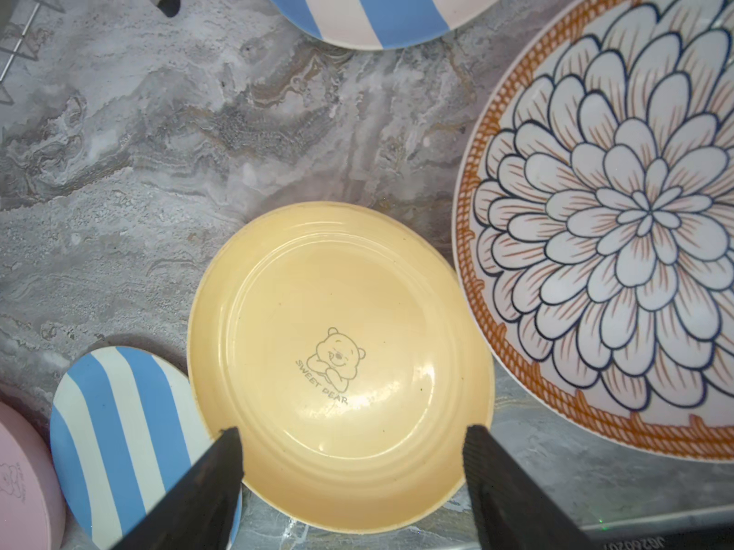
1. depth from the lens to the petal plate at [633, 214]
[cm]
17.4 cm
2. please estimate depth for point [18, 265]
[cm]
27.1 cm
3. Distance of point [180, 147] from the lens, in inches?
8.8 in
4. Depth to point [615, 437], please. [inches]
6.1 in
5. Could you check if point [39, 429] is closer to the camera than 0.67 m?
yes
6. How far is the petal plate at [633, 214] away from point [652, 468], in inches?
5.5 in
